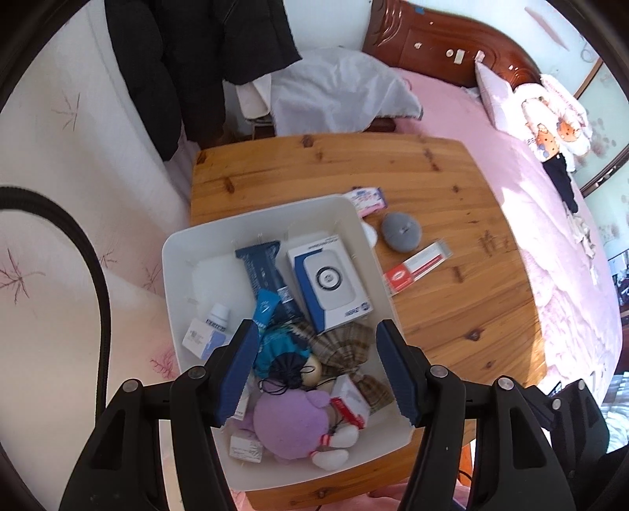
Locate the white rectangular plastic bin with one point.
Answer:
(173, 275)

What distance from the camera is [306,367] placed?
0.866 feet

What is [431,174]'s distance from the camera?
1.305ft

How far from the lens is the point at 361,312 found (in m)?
0.29

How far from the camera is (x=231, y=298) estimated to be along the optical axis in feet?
0.98

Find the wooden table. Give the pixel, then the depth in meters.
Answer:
[452,177], 0.402 meters

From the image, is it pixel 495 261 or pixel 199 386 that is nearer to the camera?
pixel 199 386

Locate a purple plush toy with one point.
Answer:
(291, 425)

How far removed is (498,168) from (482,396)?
95.0cm

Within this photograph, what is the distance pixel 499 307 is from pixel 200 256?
48.9 cm

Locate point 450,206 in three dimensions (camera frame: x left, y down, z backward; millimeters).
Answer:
(-244, -102, -378)

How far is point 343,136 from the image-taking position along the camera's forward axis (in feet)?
1.35

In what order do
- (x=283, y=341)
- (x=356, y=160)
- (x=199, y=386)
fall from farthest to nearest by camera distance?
(x=356, y=160), (x=283, y=341), (x=199, y=386)

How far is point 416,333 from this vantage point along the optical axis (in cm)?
31.2

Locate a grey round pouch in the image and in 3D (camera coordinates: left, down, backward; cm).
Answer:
(401, 232), at (-13.1, -4.6, -34.8)

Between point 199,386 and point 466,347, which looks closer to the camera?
point 199,386

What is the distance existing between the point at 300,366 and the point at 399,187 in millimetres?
317

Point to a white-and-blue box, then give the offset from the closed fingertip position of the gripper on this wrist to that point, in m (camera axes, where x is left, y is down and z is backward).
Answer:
(330, 287), offset (-0.020, -0.004, -0.174)

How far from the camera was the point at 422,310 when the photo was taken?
323 mm

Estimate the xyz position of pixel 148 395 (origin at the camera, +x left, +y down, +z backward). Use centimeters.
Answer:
(6.3, 5.0, -6.5)

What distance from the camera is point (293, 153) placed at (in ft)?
1.27

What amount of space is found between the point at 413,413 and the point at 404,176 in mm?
402
